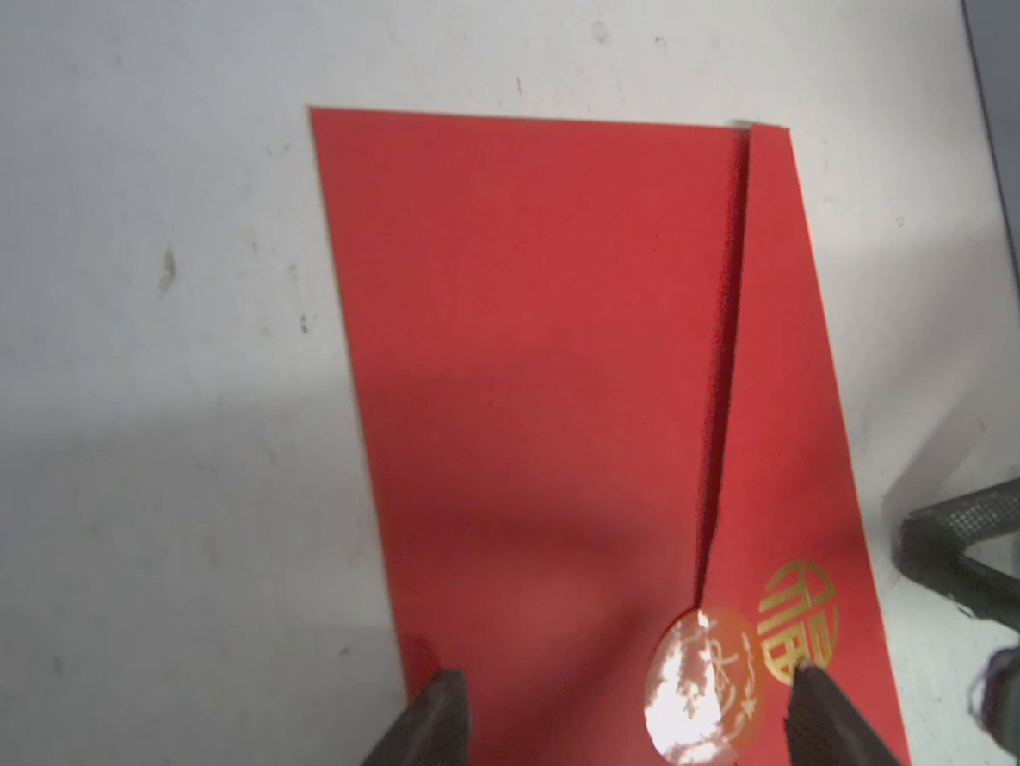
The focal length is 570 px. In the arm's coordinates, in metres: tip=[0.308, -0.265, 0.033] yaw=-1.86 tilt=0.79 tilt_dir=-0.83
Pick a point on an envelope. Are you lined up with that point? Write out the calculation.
Envelope: pixel (580, 286)
Going straight down, the gripper lands at: (556, 652)
Gap right in the image: about 0.004 m
Gap up in the image: about 0.067 m
Image right, in the arm's axes = (cos(yaw), sin(yaw)) = (cos(-1.86), sin(-1.86)) = (-0.285, -0.958)
Image up, in the arm's axes = (-sin(yaw), cos(yaw)) = (0.958, -0.285)
Move = gap right * image right + gap up * image up = 0.004 * (-0.285, -0.958) + 0.067 * (0.958, -0.285) = (0.063, -0.023) m
New position = tip + move = (0.308, -0.265) + (0.063, -0.023) = (0.371, -0.288) m
Distance to move = sqrt(0.063^2 + (-0.023)^2) = 0.067 m
Lined up (within 0.02 m)? 0.067 >= 0.02, so no
